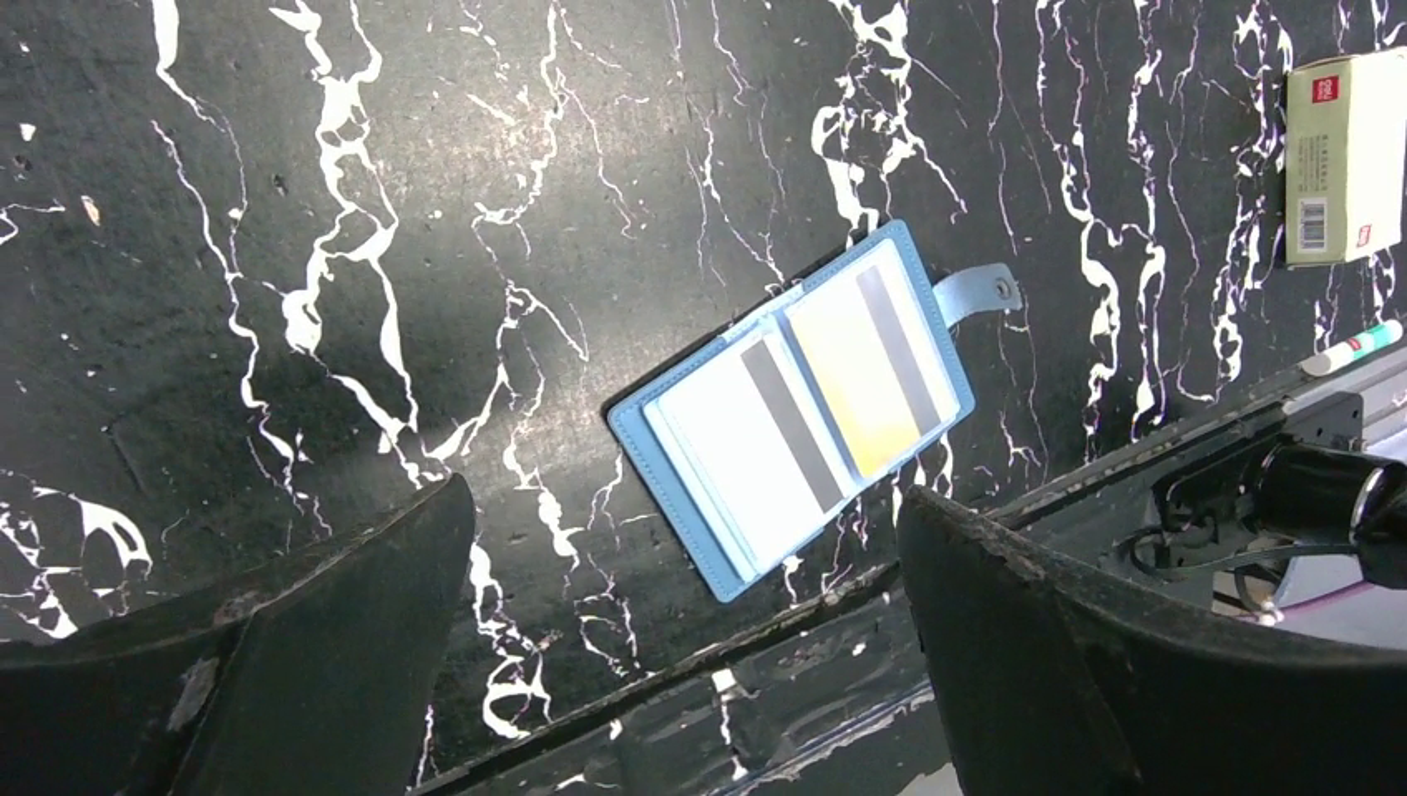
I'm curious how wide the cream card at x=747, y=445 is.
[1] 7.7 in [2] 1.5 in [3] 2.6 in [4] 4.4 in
3
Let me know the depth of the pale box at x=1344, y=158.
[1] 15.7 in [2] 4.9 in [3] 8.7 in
1
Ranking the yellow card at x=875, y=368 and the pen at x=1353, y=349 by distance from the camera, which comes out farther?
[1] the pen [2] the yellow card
1
